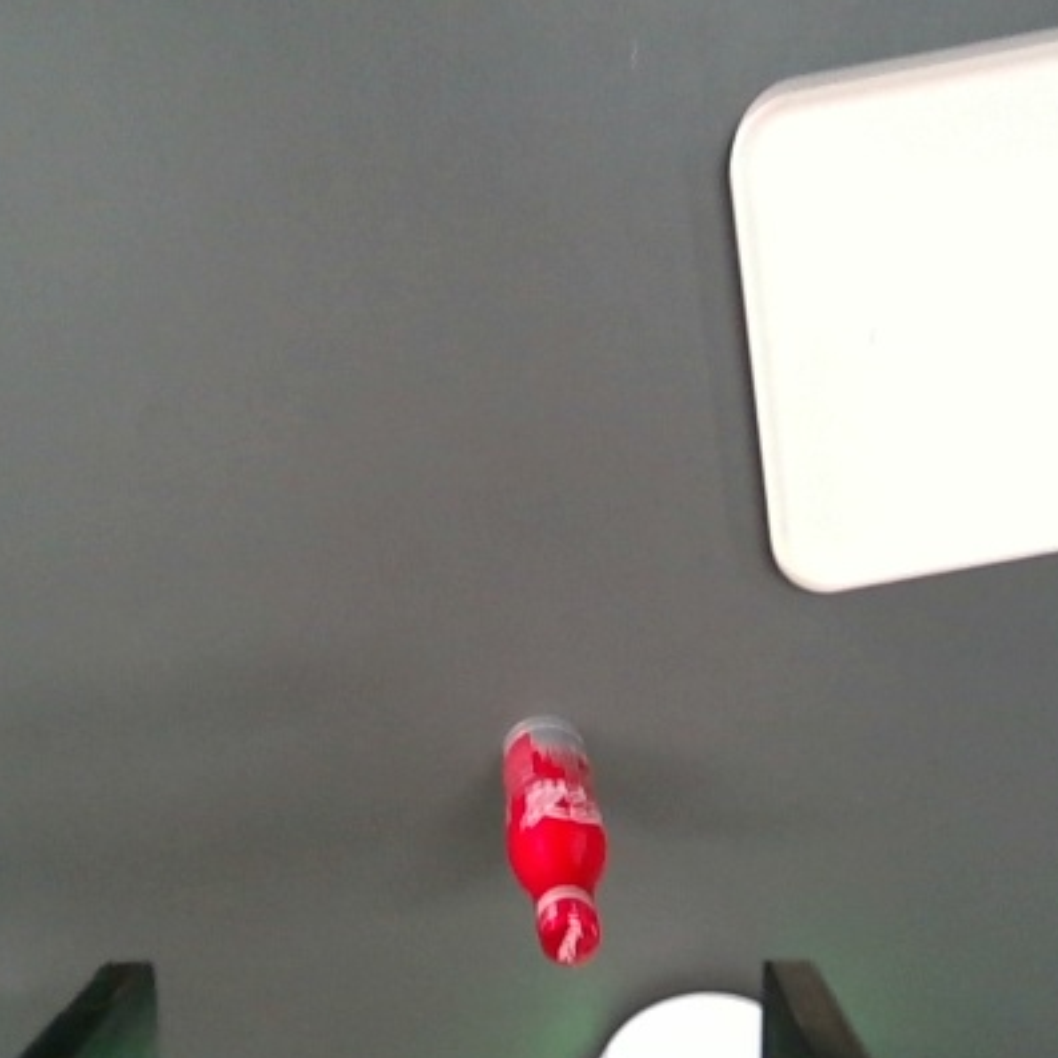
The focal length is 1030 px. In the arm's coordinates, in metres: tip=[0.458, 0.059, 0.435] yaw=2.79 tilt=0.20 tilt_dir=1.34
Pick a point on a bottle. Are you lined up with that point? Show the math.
Bottle: pixel (558, 840)
Spot straight below the gripper: (477, 471)
Offset right in the picture ≈ 0.036 m
Offset up in the picture ≈ -0.162 m
Picture right, in the arm's axes = (cos(yaw), sin(yaw)) = (cos(2.79), sin(2.79)) = (-0.939, 0.344)
Picture up, in the arm's axes = (-sin(yaw), cos(yaw)) = (-0.344, -0.939)
Move = offset right × picture right + offset up × picture up = 0.036 × (-0.939, 0.344) + (-0.162) × (-0.344, -0.939) = (0.022, 0.165) m
Goal = tip + move = (0.458, 0.059) + (0.022, 0.165) = (0.480, 0.224) m
Distance to move = √(0.022² + 0.165²) = 0.166 m
Lined up (within 0.02 m)? 0.166 ≥ 0.02, so no
